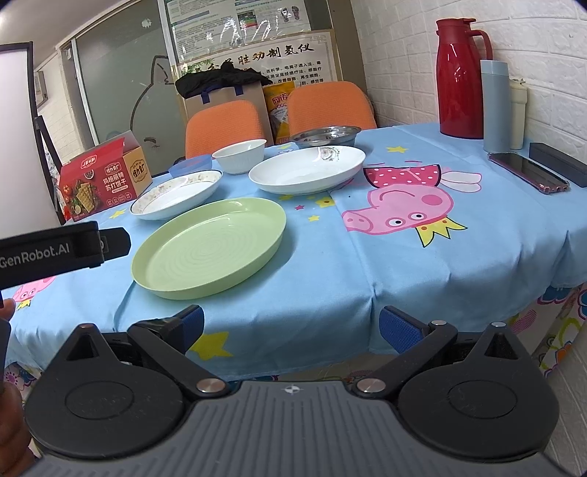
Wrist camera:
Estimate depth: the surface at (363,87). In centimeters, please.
About 138.0 centimeters.
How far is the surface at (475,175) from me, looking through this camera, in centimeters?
About 32.9 centimeters.
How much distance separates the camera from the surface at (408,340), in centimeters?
About 9.7 centimeters.
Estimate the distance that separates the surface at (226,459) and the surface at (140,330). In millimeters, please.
About 58 millimeters.
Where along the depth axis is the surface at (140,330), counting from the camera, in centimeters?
About 7.6 centimeters.
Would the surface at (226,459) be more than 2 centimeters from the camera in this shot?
Yes.
